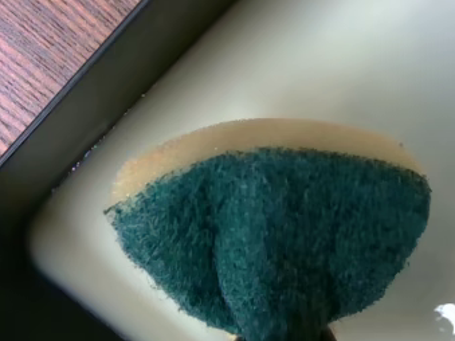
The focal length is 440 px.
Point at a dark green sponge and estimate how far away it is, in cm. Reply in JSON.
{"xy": [270, 234], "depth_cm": 7.6}
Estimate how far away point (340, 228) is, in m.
0.079
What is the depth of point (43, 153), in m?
0.103
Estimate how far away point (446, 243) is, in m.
0.140
